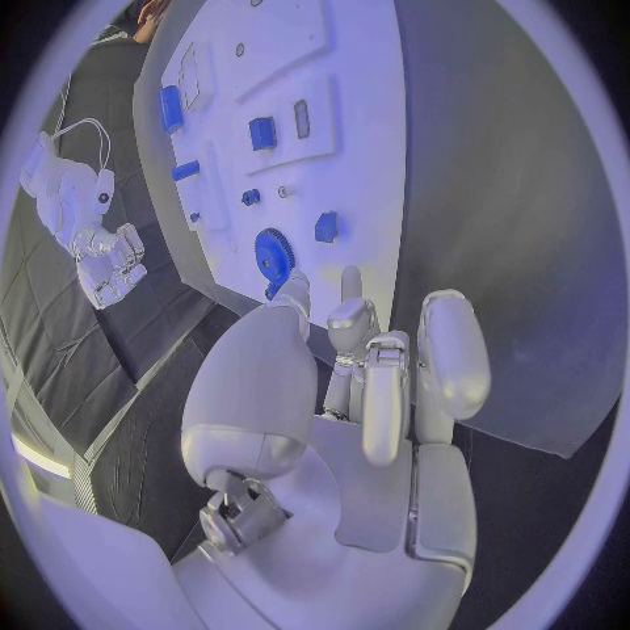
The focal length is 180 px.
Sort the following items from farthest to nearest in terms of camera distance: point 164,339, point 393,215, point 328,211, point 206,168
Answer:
point 164,339 → point 206,168 → point 328,211 → point 393,215

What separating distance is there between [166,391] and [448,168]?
121.1 centimetres

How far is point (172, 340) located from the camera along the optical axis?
42.16 inches

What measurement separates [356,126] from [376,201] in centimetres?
4.8

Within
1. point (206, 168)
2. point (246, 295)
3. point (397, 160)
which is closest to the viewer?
point (397, 160)

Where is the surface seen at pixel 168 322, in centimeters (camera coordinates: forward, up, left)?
(101.6, -2.5, 108.1)

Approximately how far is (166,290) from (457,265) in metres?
1.418

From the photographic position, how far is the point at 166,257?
87.4cm

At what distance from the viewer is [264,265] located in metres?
0.208

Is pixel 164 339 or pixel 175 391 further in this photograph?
pixel 164 339

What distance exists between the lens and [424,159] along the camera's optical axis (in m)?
0.091

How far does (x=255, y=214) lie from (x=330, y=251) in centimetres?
10.6

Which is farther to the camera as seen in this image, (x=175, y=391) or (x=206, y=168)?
(x=175, y=391)

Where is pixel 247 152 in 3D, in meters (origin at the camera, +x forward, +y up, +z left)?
(0.149, 0.141, 0.075)

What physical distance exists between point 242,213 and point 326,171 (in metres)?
0.135

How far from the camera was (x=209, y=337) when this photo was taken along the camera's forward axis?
952 millimetres

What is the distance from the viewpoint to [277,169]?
0.492 feet

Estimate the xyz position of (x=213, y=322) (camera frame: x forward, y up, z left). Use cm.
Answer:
(104.7, -2.2, 68.7)

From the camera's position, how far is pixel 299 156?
124 mm

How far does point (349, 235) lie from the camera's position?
15.0 cm

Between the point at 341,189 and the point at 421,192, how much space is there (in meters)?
0.063

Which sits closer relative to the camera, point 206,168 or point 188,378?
point 206,168

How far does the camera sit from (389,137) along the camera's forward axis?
0.091 meters
